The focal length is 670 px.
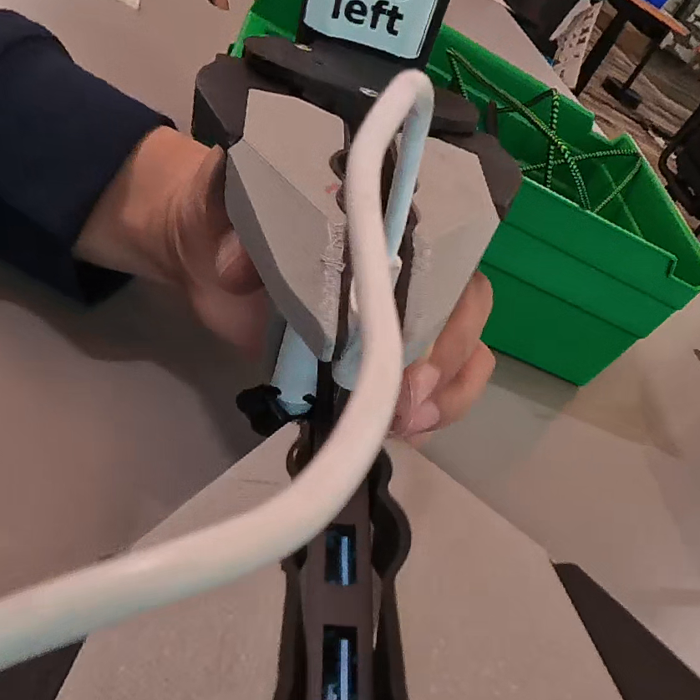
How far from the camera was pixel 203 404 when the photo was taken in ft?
0.951

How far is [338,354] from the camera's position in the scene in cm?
12.2

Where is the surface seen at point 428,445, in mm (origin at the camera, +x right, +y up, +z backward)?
(40, -53, -340)

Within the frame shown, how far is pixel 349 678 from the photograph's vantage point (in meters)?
0.088

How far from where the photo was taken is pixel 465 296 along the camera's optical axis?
21.7 cm

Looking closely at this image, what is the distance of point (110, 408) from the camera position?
0.873 ft

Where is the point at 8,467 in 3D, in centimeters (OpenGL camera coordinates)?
(-11.7, -4.3, -22.5)

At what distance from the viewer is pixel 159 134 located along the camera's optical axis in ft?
0.942

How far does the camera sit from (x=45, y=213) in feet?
0.899

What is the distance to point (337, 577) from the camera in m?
0.101

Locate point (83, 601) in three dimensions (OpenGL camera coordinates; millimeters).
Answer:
(-24, -23, -56)

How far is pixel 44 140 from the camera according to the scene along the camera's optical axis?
0.274 metres
